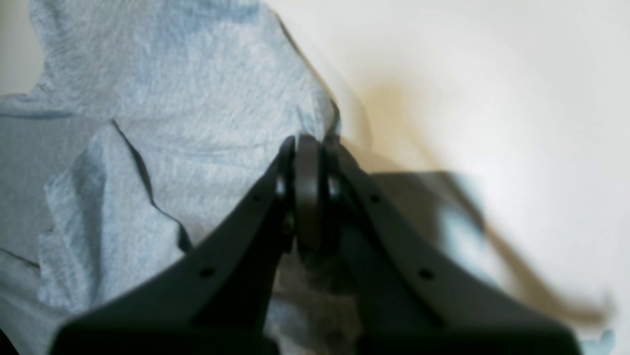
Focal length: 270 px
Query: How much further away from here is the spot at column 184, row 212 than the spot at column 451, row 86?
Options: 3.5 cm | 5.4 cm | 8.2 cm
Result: 5.4 cm
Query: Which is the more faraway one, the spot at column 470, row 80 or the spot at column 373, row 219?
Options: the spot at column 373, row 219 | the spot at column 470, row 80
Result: the spot at column 470, row 80
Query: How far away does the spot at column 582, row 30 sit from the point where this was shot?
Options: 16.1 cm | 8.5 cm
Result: 8.5 cm
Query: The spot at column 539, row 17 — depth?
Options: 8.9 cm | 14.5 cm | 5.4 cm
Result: 8.9 cm
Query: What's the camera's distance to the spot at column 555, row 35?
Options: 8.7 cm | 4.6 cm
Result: 8.7 cm
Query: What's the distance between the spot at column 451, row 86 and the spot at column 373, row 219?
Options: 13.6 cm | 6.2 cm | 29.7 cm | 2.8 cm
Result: 6.2 cm
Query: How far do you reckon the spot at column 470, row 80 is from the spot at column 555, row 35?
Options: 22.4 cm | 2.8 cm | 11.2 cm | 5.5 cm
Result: 2.8 cm
